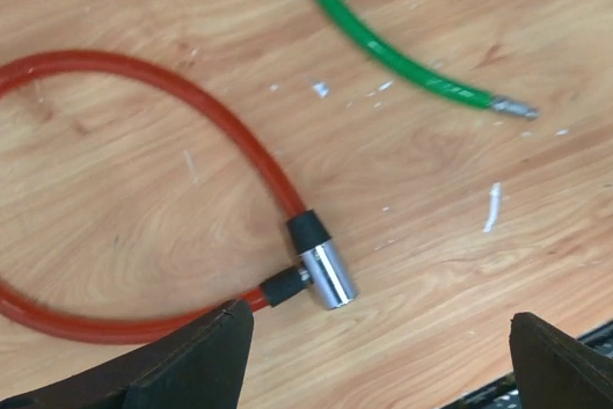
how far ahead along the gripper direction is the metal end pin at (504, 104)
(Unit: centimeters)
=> around 20.4 cm
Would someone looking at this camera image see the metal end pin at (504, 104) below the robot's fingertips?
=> no
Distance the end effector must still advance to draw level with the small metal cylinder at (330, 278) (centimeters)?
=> around 10.2 cm
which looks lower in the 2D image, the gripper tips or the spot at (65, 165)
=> the gripper tips
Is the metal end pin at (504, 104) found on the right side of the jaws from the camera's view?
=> yes
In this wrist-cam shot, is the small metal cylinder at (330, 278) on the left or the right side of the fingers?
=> left
